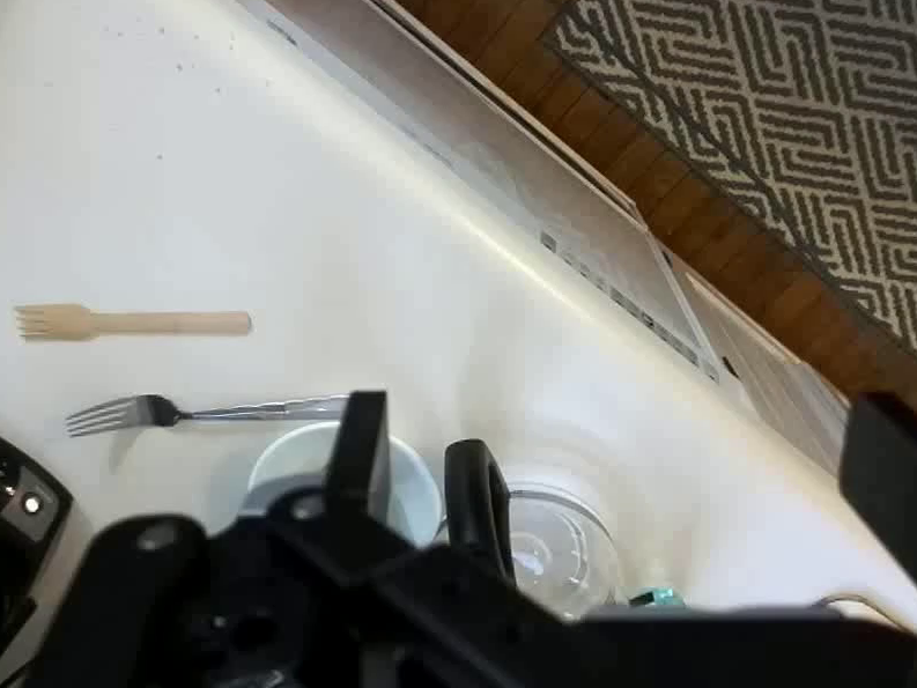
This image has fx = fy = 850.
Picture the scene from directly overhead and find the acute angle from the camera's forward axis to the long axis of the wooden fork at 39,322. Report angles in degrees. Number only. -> 86
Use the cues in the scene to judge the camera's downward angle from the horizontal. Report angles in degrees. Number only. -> 64
